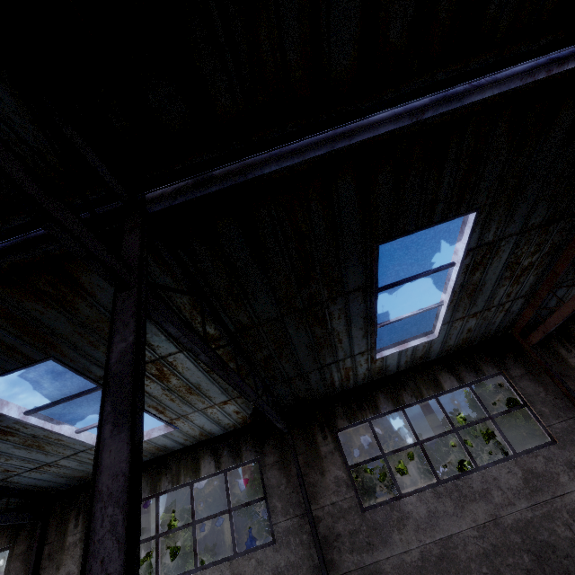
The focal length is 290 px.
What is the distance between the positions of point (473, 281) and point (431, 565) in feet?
22.4

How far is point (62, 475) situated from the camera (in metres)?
8.62

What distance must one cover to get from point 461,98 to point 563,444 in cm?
933

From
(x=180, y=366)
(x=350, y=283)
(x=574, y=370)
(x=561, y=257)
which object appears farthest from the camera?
(x=574, y=370)

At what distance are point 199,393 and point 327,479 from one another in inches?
177

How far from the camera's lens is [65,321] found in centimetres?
459

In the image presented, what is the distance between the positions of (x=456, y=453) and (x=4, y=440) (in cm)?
2855

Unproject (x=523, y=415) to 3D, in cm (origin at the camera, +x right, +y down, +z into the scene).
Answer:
(2084, 1131, 2541)

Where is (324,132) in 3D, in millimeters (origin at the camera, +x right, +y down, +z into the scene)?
(459, -1908, 3539)

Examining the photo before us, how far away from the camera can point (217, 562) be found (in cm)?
766

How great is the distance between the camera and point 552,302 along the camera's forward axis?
8766 millimetres

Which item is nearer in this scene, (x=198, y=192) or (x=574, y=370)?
(x=198, y=192)

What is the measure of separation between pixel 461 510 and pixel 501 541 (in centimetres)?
91

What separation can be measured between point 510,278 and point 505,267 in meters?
0.69

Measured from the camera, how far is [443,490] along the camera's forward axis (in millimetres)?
7578

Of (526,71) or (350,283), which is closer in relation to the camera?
(526,71)

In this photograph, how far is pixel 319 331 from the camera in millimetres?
6664

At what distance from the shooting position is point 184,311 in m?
5.11

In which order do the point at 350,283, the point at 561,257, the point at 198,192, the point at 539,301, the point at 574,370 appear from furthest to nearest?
the point at 574,370
the point at 539,301
the point at 561,257
the point at 350,283
the point at 198,192

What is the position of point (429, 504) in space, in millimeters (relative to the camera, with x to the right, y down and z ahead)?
(3682, 5645, 7480)

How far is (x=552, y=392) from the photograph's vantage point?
8.37 meters

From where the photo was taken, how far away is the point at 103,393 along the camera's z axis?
2059 millimetres
